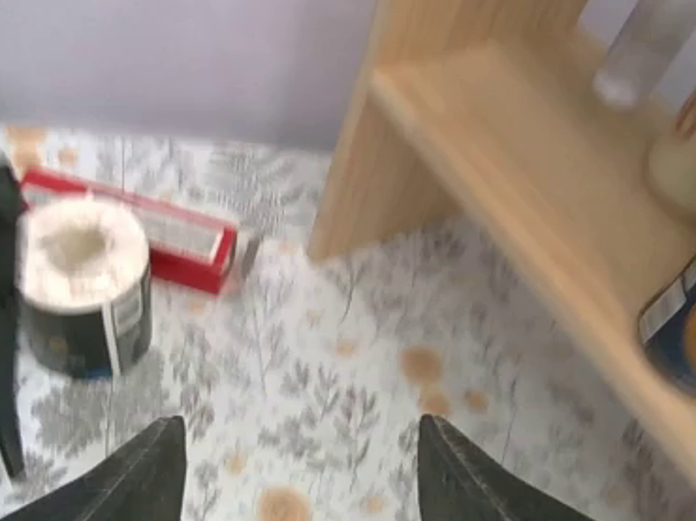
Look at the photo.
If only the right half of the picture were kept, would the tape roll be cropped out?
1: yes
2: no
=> 1: yes
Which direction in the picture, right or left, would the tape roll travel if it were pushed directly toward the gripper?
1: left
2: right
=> 2: right
